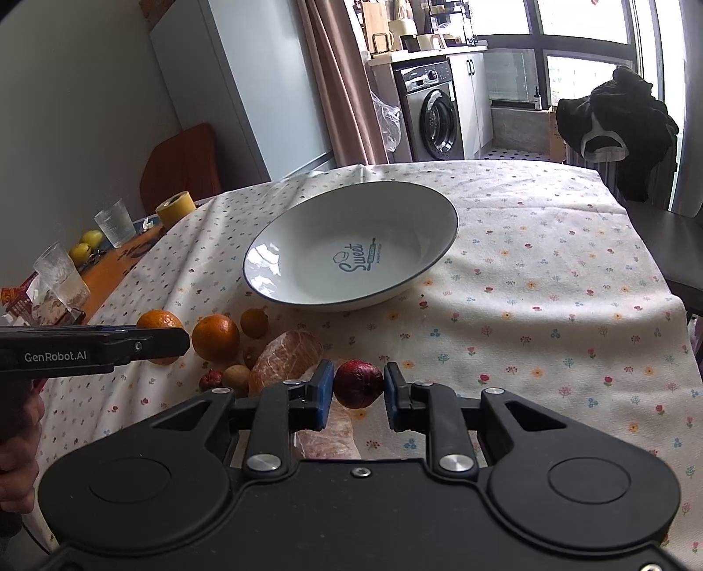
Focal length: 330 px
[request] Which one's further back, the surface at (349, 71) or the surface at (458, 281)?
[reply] The surface at (349, 71).
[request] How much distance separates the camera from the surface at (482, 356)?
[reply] 209 millimeters.
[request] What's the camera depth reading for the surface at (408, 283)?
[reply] 230 millimeters.
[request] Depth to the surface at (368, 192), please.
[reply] 370 millimeters.
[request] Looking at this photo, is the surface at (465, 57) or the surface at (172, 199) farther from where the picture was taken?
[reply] The surface at (465, 57).
